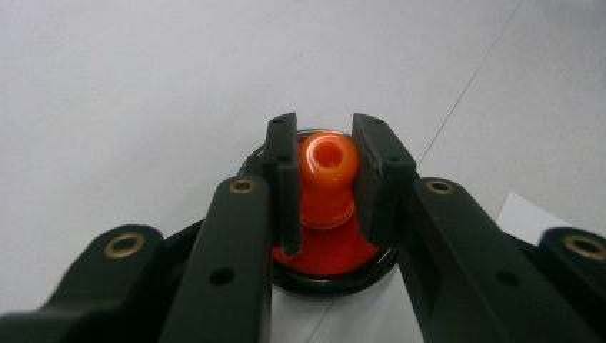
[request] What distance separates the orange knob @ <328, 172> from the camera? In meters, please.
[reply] 0.094 m.
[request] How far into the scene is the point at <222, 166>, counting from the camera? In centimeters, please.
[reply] 13.6 cm.
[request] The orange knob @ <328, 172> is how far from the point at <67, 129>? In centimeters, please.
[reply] 12.7 cm.
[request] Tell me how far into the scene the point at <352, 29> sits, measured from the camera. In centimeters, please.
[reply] 18.9 cm.
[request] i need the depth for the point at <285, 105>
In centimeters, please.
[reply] 15.6 cm.
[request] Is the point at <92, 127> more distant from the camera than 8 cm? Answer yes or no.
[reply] Yes.
